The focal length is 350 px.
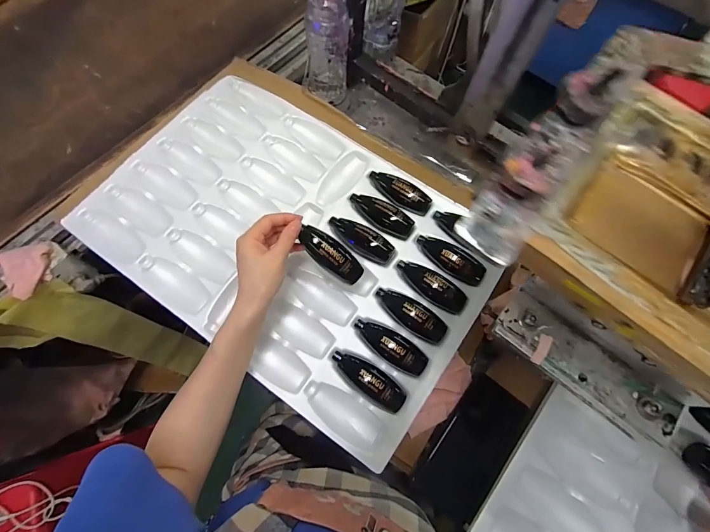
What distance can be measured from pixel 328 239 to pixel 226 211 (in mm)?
182

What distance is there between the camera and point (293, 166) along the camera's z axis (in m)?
0.550

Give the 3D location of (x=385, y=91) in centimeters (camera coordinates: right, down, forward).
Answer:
(5.0, -29.1, 58.8)

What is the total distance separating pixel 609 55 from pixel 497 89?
0.687 ft

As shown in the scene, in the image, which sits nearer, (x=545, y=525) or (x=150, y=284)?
(x=545, y=525)

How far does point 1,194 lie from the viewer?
587 mm

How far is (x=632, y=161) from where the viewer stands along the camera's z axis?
0.814ft

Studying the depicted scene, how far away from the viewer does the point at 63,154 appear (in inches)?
24.35

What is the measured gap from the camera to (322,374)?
0.449 meters

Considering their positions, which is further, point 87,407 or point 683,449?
point 87,407

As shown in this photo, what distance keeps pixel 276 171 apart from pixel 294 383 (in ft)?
1.026

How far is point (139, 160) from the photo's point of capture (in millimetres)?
535

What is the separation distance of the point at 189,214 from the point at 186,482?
340mm

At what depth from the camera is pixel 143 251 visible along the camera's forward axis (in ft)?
1.609

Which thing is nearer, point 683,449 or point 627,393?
point 627,393

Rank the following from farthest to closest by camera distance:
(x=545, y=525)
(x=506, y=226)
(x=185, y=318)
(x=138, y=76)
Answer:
1. (x=138, y=76)
2. (x=185, y=318)
3. (x=545, y=525)
4. (x=506, y=226)

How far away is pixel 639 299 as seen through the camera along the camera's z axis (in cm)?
18.9

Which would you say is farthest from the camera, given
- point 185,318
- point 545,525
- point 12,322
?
point 12,322

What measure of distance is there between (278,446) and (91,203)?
458mm

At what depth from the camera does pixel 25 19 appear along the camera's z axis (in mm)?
722

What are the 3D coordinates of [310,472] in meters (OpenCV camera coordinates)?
(-0.051, 0.237, 0.406)

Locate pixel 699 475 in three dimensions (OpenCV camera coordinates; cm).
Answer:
(39.0, 23.8, 40.1)

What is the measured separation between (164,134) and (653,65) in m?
0.594
